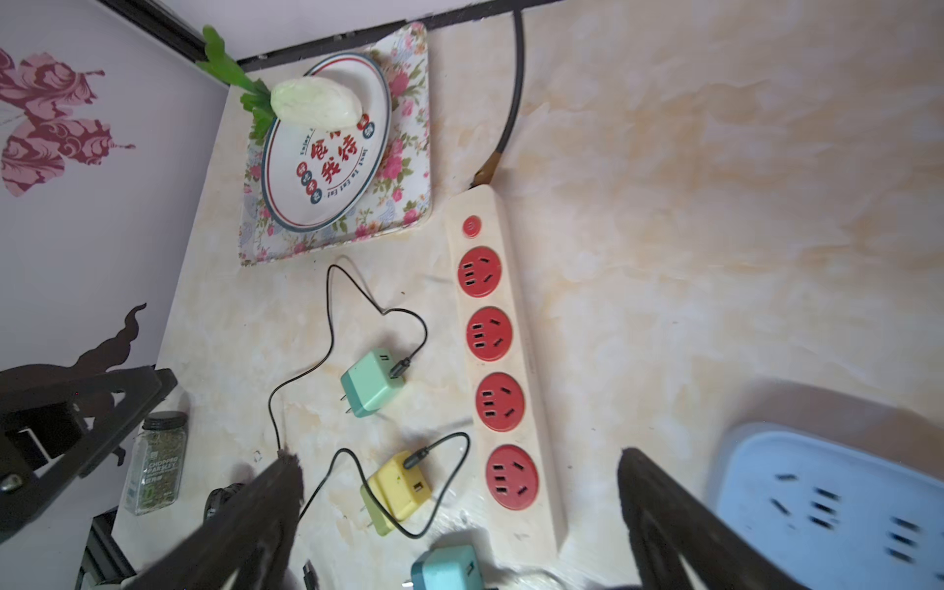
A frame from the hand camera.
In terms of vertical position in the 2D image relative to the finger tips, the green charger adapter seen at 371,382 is further up.
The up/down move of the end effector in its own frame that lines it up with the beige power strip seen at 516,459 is 11.1 centimeters down.
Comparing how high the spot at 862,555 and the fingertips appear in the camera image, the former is lower.
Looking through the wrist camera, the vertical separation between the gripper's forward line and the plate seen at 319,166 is 2.8 centimeters up.
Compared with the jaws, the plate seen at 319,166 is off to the left.
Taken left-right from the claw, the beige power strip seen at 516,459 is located 3.7 centimeters to the right.
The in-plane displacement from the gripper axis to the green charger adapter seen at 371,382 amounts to 8.0 centimeters to the left and 11.6 centimeters down.
